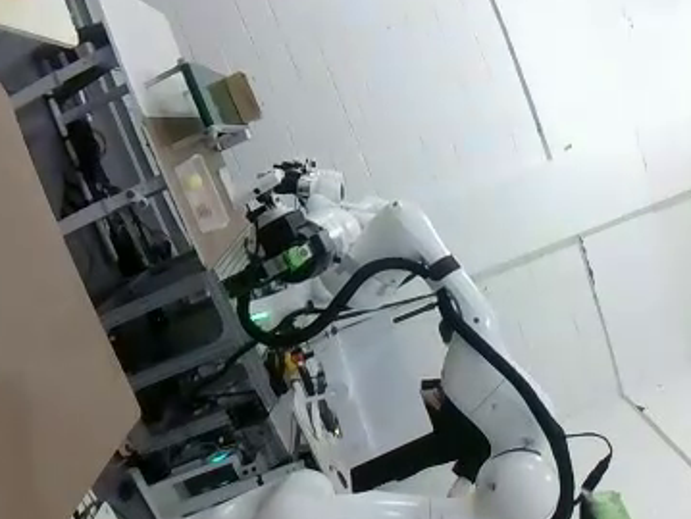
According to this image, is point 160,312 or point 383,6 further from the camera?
point 383,6

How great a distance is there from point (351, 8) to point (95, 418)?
3912 millimetres

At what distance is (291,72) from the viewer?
4.453 metres

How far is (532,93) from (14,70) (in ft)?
10.460

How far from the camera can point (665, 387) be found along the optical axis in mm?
4677

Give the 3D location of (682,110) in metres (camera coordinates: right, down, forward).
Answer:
(2.336, -1.083, 4.427)

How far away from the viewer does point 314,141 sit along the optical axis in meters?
4.549

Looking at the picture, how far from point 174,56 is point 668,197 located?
3.413 meters

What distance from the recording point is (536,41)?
172.57 inches

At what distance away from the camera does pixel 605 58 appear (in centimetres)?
438.6

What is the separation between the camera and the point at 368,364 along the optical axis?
3.069 meters

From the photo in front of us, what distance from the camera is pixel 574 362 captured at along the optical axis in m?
4.796

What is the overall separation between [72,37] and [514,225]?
3.651 m

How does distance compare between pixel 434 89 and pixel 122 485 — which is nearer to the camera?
pixel 122 485

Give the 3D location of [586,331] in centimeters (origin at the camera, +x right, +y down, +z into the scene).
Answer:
(171.2, 49.9, 474.7)

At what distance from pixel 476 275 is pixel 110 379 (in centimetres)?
385.9

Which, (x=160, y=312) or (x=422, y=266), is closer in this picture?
(x=422, y=266)

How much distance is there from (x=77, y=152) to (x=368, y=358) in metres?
2.118

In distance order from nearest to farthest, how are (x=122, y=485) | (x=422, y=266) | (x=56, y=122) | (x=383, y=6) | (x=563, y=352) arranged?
(x=422, y=266) < (x=122, y=485) < (x=56, y=122) < (x=383, y=6) < (x=563, y=352)

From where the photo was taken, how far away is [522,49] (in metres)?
4.399

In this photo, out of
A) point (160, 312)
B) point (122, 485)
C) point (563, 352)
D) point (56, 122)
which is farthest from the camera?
point (563, 352)

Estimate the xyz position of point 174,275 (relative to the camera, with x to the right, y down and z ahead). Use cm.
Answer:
(-78.3, 6.8, 312.7)

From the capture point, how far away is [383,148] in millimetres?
4558
